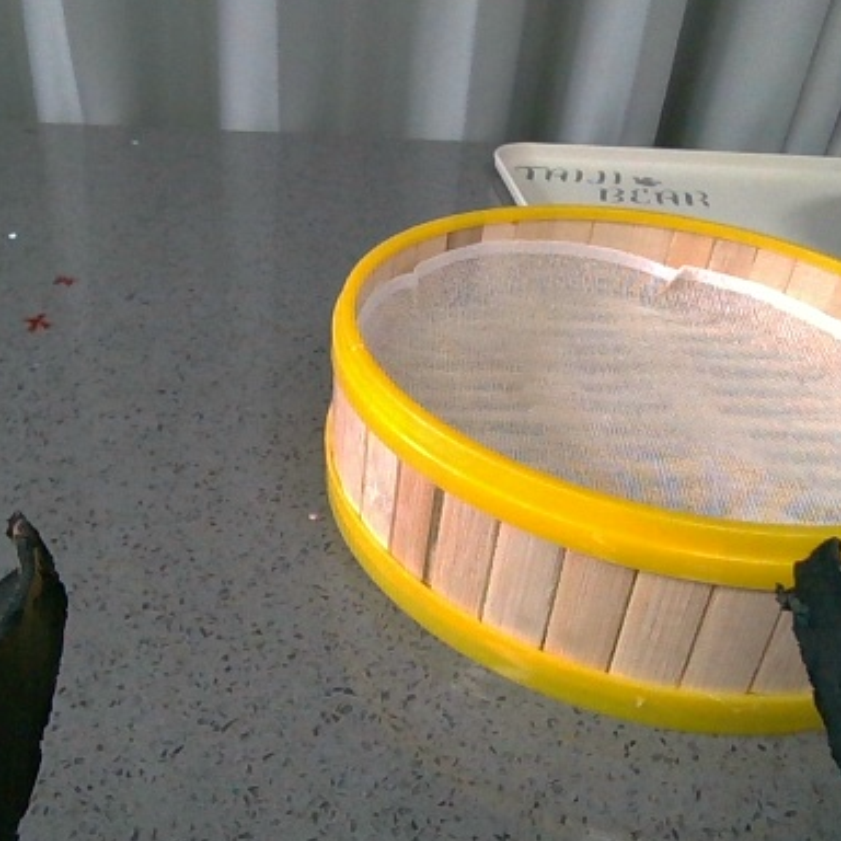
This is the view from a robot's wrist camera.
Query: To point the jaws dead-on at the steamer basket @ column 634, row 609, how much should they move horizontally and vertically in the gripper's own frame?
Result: Right: 6.3 cm / down: 8.2 cm.
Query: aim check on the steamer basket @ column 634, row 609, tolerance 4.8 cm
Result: No.
